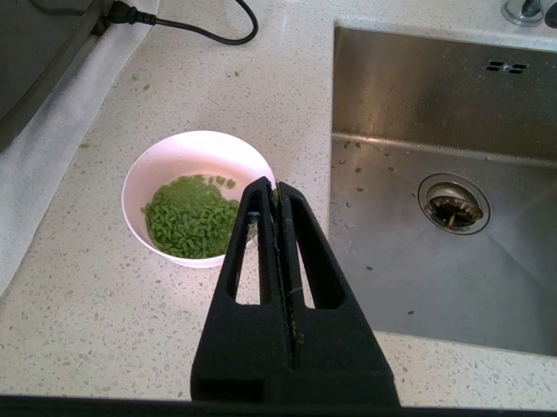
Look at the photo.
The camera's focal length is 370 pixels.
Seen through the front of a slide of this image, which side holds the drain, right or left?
Right
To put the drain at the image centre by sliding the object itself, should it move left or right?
Left
